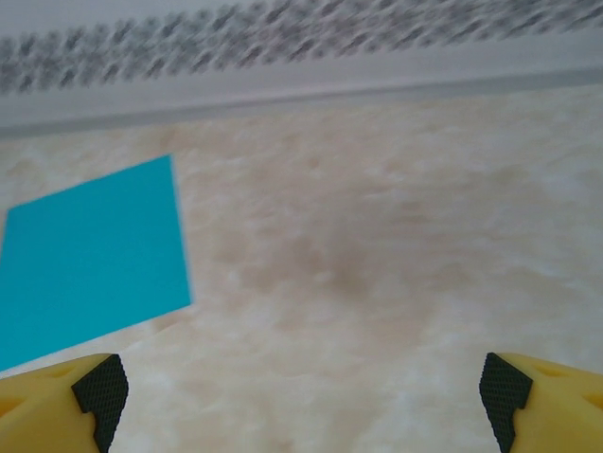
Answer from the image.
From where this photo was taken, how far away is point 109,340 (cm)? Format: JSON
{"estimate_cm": 31.9}
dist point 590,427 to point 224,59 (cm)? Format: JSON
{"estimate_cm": 46.1}
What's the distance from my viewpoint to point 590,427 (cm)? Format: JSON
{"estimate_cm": 6.0}
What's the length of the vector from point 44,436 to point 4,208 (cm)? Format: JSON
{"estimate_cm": 47.2}
